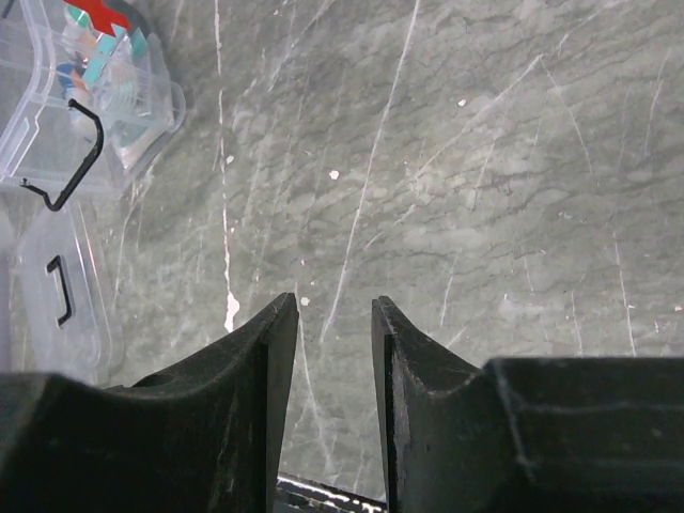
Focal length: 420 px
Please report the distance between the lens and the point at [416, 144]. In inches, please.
The camera is 10.4 in from the point at [416, 144].
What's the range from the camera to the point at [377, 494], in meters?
It's about 0.279 m away.
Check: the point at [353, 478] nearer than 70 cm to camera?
yes
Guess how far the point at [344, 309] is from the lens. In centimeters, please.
Roughly 29.3 cm.
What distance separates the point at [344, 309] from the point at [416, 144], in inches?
They're about 4.7 in apart.
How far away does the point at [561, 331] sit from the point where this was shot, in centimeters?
Estimated at 21.8 cm.
